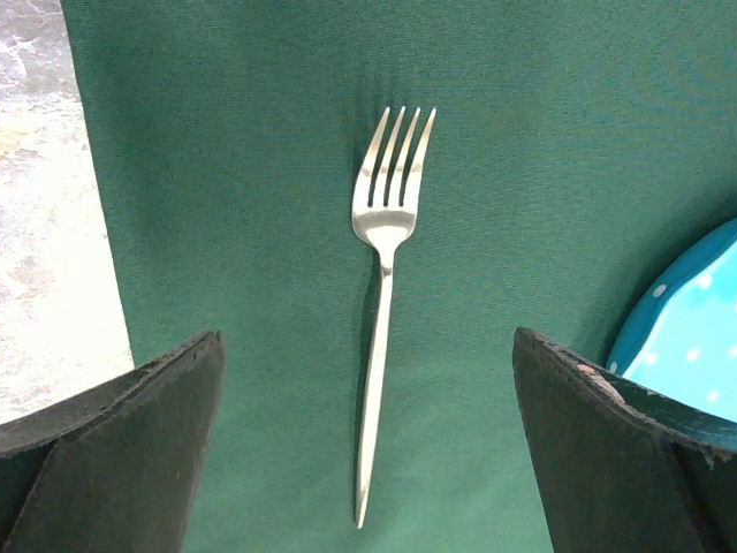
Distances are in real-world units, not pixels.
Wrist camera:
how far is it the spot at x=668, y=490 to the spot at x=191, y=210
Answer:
about 16.2cm
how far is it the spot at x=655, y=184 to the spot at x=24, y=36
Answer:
about 25.3cm
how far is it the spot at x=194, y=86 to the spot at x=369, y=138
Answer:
about 6.3cm
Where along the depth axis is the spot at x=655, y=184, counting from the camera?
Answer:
about 23.0cm
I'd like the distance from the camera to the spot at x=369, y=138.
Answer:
about 18.6cm
